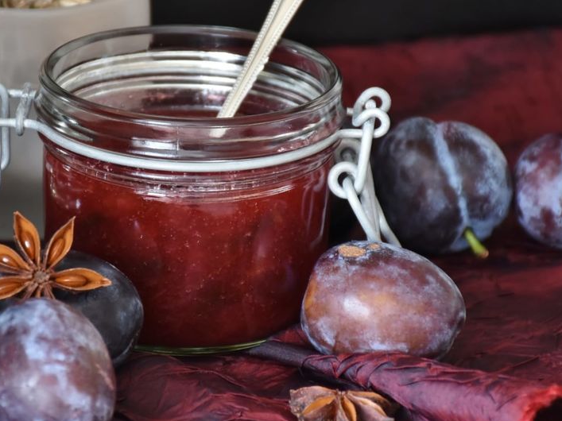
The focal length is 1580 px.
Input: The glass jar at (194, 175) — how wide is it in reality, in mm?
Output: 95 millimetres
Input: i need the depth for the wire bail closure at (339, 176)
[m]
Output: 0.499 metres
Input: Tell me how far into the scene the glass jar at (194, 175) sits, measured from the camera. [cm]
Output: 44.4 centimetres
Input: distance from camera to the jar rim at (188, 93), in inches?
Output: 20.1 inches
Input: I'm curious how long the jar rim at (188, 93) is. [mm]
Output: 93 millimetres
